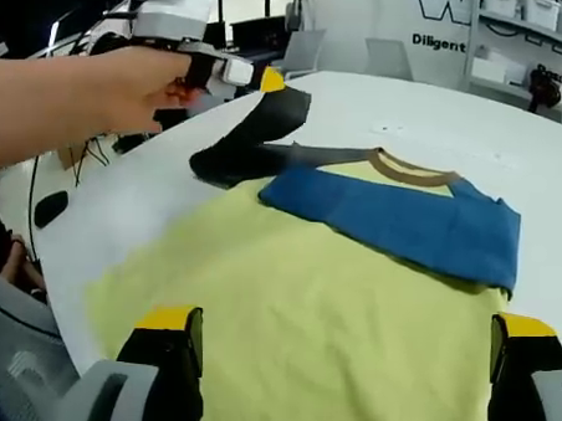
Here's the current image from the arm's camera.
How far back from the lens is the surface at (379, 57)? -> 1578 millimetres.
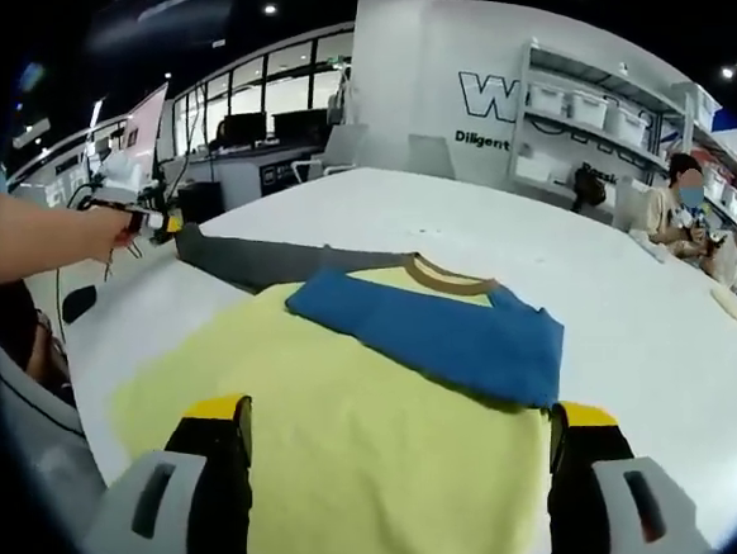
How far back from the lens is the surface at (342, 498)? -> 128 millimetres.
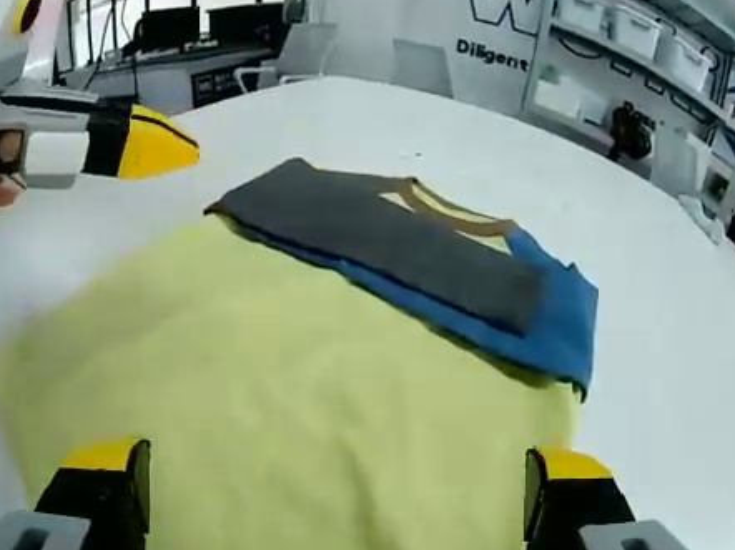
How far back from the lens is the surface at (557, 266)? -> 296 millimetres.
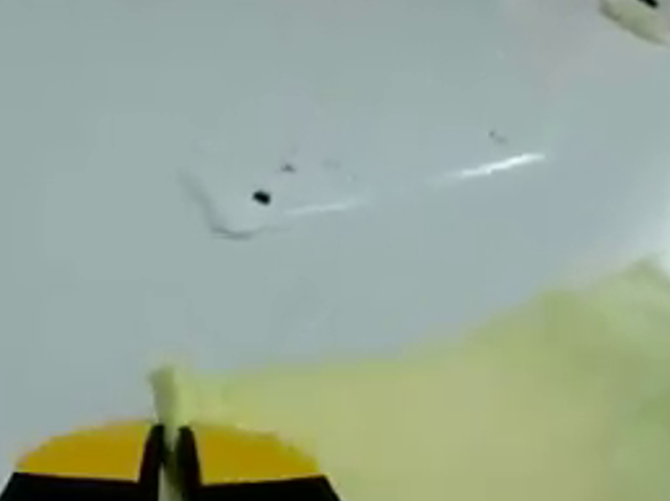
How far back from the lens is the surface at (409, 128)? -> 399 millimetres.
